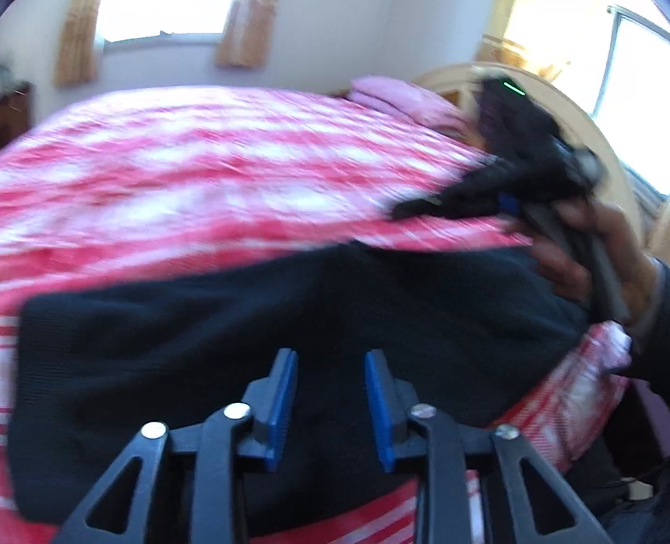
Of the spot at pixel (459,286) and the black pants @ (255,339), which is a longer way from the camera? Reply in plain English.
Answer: Depth comparison of the spot at pixel (459,286) and the black pants @ (255,339): the farther is the spot at pixel (459,286).
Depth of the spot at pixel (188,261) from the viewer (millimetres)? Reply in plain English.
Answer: The z-distance from the camera to the spot at pixel (188,261) is 181 mm.
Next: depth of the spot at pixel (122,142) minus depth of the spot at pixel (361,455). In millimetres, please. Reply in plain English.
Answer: How much farther the spot at pixel (122,142) is than the spot at pixel (361,455) from the camera: 226 mm.
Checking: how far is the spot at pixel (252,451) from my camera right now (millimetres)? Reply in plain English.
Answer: The camera is separated from the spot at pixel (252,451) by 64 mm.
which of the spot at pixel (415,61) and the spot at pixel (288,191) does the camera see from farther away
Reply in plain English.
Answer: Depth comparison of the spot at pixel (415,61) and the spot at pixel (288,191): the farther is the spot at pixel (415,61).
